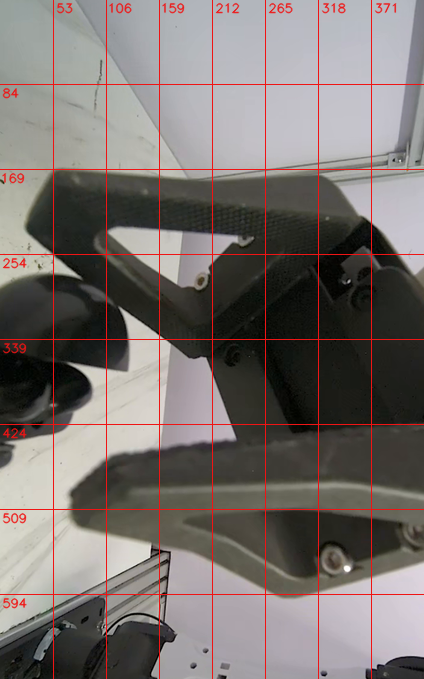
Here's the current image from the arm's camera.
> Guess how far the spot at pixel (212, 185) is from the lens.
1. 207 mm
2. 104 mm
2
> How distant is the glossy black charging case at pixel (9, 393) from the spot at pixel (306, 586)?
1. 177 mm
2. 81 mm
2
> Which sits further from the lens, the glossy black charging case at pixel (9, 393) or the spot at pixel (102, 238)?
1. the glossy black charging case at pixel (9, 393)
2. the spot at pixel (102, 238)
2
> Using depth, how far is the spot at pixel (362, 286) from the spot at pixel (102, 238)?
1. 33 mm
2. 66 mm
2
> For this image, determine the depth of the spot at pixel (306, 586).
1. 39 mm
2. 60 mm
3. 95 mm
3
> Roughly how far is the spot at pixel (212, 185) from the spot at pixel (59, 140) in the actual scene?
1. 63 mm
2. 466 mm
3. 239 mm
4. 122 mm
2
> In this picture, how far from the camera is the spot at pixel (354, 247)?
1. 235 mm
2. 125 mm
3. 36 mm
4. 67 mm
2
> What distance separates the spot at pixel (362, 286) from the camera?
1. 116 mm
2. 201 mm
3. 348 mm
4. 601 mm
1
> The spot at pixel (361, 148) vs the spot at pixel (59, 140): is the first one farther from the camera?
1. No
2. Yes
2
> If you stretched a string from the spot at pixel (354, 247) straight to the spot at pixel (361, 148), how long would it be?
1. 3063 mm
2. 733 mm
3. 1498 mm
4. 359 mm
2
